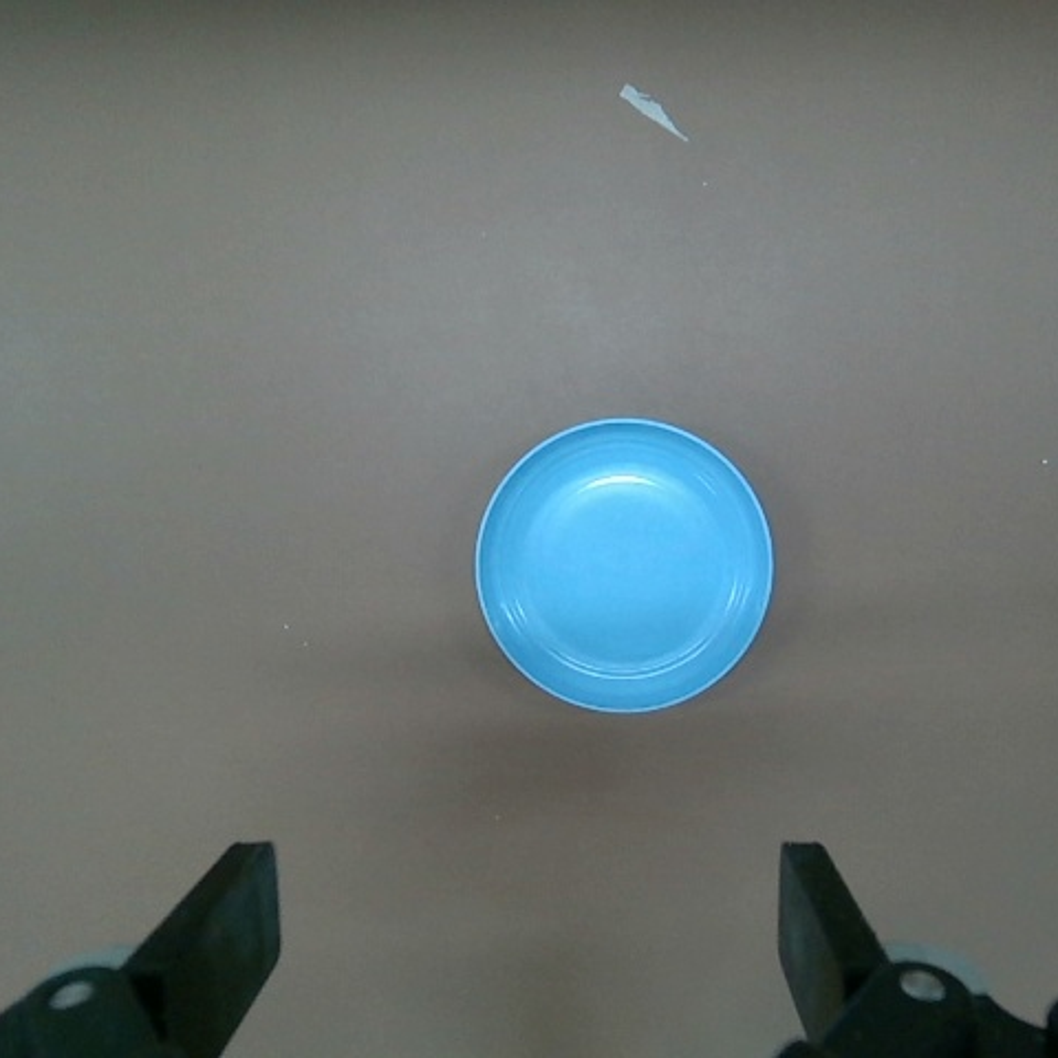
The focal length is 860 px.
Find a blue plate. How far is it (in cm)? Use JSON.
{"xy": [627, 565], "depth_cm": 58.3}
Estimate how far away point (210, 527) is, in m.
0.594
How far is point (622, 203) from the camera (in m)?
0.567
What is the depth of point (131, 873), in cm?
62.3
